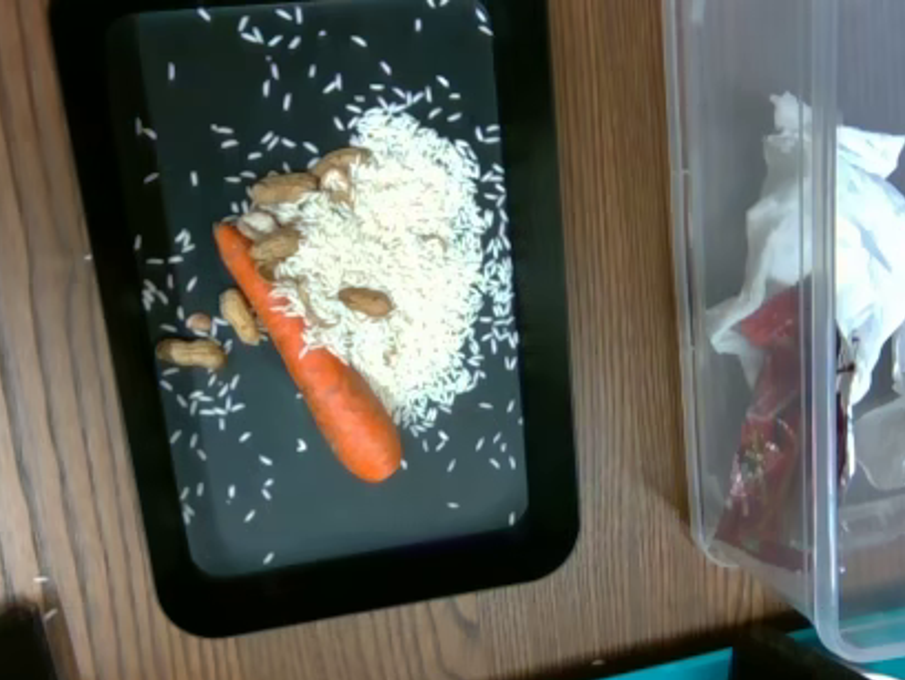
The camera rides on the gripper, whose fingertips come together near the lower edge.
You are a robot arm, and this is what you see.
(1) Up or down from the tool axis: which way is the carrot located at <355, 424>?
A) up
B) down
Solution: B
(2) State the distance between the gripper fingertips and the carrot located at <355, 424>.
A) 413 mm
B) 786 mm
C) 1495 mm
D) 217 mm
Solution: D
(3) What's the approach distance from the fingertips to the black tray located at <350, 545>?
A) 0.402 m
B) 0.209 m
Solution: B
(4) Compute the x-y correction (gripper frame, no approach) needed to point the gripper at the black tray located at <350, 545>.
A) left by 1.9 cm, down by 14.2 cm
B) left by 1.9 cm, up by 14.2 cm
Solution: A
